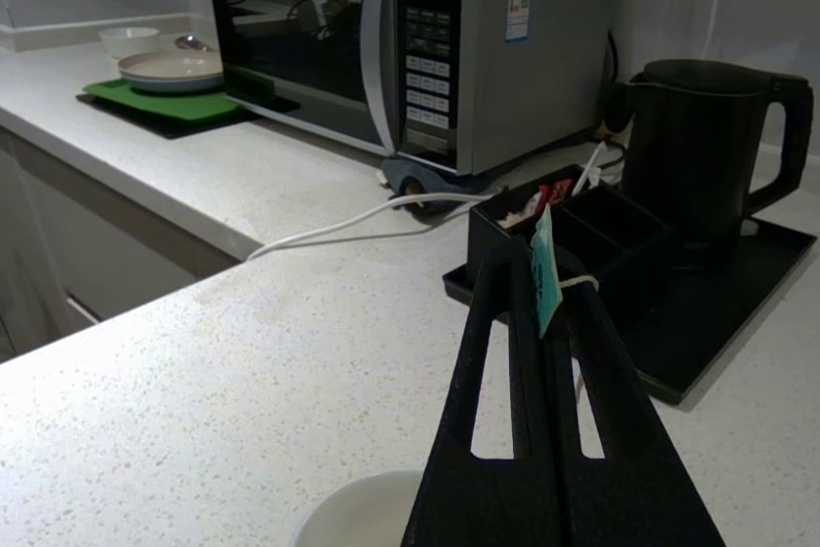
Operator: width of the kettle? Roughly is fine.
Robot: 18 cm
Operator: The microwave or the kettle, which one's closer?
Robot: The kettle
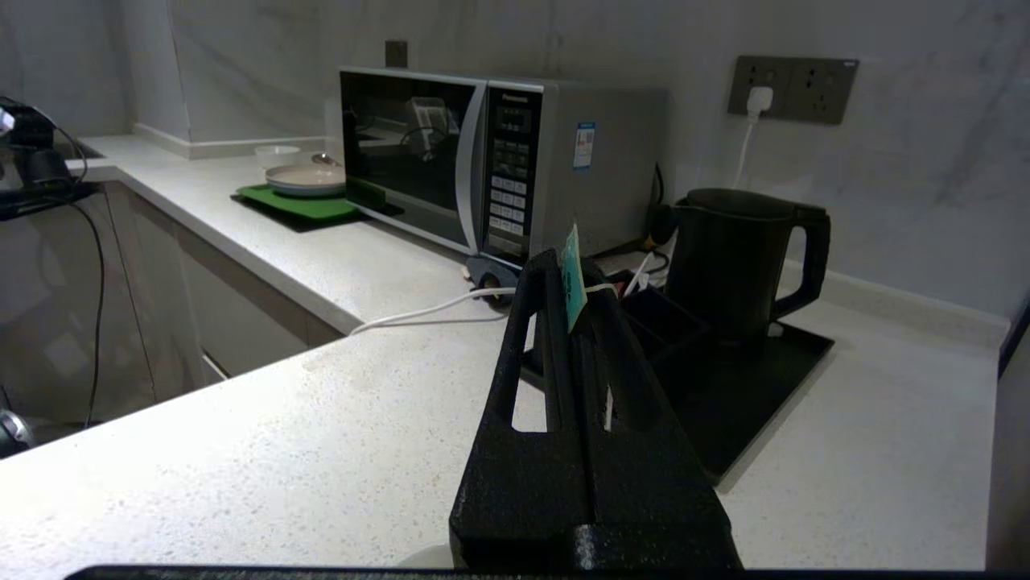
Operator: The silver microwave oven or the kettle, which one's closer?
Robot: The kettle
